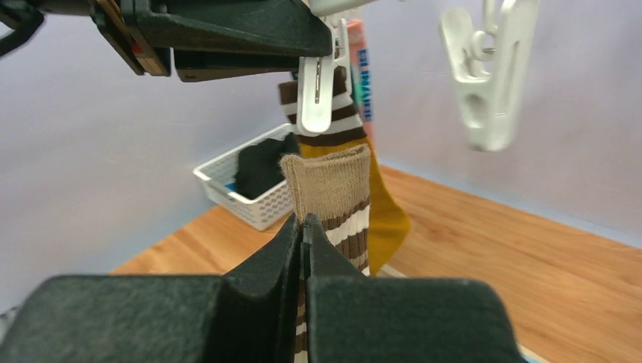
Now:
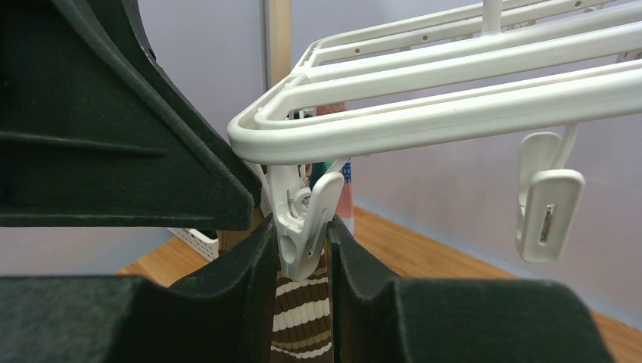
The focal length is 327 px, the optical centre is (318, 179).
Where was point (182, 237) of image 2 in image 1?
[223, 204]
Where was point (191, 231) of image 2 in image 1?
[231, 194]
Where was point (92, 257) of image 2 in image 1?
[143, 224]
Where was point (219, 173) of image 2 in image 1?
moved
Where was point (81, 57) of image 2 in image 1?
out of view
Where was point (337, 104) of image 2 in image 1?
out of view
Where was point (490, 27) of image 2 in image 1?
out of view
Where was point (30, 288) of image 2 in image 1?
on the gripper
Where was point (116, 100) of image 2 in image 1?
out of view
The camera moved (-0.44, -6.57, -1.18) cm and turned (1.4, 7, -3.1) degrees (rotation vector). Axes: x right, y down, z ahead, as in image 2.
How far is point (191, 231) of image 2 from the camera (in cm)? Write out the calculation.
In image 1: (231, 194)
Lens distortion: small
Without the rotation = (231, 194) rotated by (-1.4, -7, 3.1) degrees = (185, 197)
Parallax in y = 197 − 231 = -34 px
Pixels from centre = 197 − 179 = 18 px
Depth = (focal length × move down − pixels from centre × move ahead) / parallax = (327 × (-6.57) − 18 × (-1.18)) / (-34) = (-2148.39 − (-21.24)) / (-34) = -2127.15 / (-34) = 62.6 cm
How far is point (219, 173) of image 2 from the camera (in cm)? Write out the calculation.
In image 1: it moved, so can't triangulate
Depth by eye ≈ 10.7 cm
